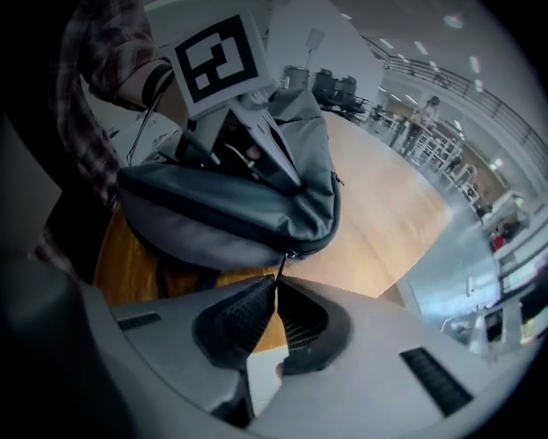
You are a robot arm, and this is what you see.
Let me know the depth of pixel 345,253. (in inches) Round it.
6 inches
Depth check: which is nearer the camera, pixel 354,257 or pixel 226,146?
Pixel 226,146
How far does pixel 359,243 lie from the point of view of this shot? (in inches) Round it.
7 inches
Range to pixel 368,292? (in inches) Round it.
5 inches
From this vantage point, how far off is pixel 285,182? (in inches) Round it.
6 inches
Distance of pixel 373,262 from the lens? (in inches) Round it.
6 inches
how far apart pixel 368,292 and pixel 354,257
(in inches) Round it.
2 inches
